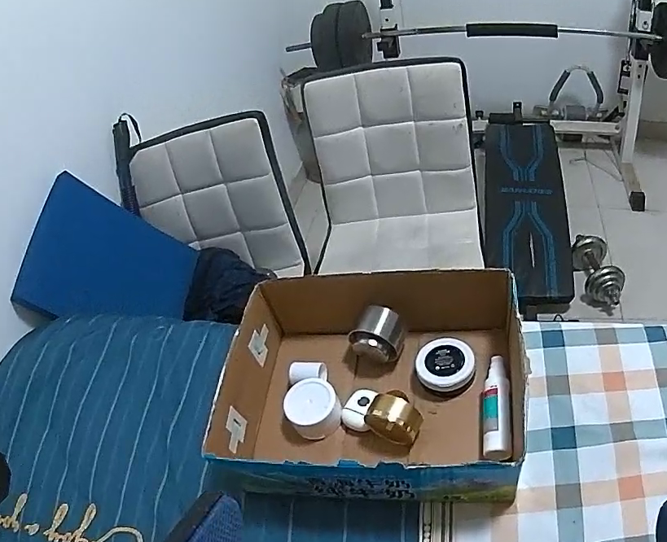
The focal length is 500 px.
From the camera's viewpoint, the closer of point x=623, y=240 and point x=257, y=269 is point x=257, y=269.
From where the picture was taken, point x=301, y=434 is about 58.8 centimetres away.
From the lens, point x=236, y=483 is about 57.8 centimetres away.
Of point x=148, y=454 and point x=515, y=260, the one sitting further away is point x=515, y=260.
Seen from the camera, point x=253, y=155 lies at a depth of 113.7 centimetres.
